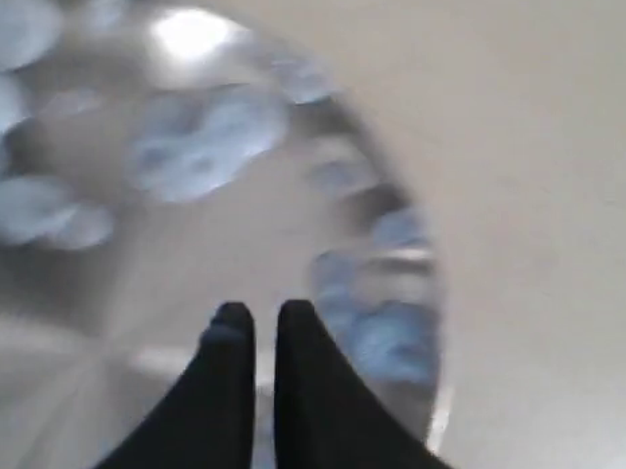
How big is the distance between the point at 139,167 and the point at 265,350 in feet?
0.269

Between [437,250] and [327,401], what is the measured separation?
12.0 centimetres

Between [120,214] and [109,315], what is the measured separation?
2.6cm

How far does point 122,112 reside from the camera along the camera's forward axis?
6.27 inches

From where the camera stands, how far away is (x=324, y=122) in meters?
0.178

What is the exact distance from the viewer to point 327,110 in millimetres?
177

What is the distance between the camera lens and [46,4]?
0.143 m

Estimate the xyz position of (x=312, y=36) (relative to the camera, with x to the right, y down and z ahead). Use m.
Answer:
(0.000, -0.055, 0.181)

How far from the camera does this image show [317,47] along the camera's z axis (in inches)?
7.17

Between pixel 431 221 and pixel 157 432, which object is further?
pixel 431 221

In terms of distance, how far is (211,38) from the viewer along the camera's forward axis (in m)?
0.160

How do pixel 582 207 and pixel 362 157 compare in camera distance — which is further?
pixel 582 207

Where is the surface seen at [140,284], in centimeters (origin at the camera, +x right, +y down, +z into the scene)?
(-4.5, 1.3, 17.1)

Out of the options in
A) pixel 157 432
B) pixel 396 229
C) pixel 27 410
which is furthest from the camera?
pixel 396 229

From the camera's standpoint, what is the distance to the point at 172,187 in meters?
0.169

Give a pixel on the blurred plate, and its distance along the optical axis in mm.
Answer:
[109, 285], 168 mm

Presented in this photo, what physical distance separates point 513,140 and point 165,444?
0.572 feet

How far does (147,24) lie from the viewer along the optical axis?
15.4 centimetres
